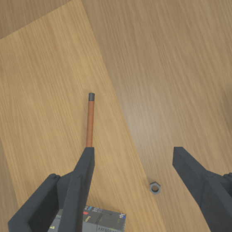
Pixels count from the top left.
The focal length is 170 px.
**Looking at this photo, what's the depth of the nut located at (152, 191) in mm? Use a full sentence.**
The distance from the camera to the nut located at (152, 191) is 266 millimeters.

**Camera distance of point (157, 161) in mm? Use a full sentence.**
The depth of point (157, 161) is 273 millimeters.

**Where along the depth axis is the pen located at (90, 119), counting from the camera in mm? Use a full sentence.**
Looking through the camera, the pen located at (90, 119) is about 290 millimeters away.

**What's the spatial distance between the nut located at (152, 191) and the pen located at (90, 119) in mm? Use a full sentence.**
The distance from the nut located at (152, 191) to the pen located at (90, 119) is 153 millimeters.

